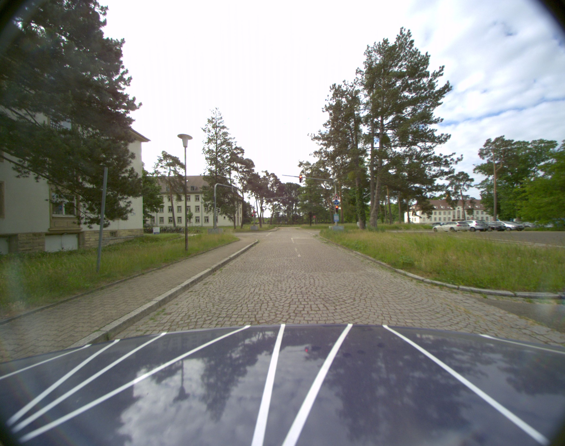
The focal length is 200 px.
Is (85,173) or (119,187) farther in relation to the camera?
(119,187)

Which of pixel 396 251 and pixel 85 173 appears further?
pixel 85 173

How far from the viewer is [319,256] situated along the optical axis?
9754 millimetres

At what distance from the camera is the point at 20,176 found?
1300 centimetres

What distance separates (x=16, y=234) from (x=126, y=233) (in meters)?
8.77

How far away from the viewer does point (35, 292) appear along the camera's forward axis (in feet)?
12.5

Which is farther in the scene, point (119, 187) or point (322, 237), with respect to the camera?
point (322, 237)

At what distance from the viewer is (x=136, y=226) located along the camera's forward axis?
23044 millimetres

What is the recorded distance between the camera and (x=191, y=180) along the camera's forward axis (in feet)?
229

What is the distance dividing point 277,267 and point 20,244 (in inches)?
700

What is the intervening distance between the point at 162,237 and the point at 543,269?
2914cm

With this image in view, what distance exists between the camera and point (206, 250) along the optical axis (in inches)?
424

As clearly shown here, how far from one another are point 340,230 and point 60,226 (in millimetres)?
23978

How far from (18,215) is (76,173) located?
27.2 feet

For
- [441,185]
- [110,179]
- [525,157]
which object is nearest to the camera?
[110,179]

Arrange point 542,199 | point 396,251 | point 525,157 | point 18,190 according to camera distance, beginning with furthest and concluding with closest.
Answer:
point 525,157
point 542,199
point 18,190
point 396,251

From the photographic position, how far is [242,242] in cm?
1676

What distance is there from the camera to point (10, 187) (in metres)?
12.5

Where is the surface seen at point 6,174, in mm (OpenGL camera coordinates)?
(-17273, 3153, -12361)

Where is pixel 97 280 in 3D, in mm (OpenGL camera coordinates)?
(-4663, -1392, -4981)

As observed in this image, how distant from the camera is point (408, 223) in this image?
3889 centimetres

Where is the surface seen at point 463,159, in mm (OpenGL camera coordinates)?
(16839, 6115, -18548)

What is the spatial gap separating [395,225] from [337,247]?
31.0m
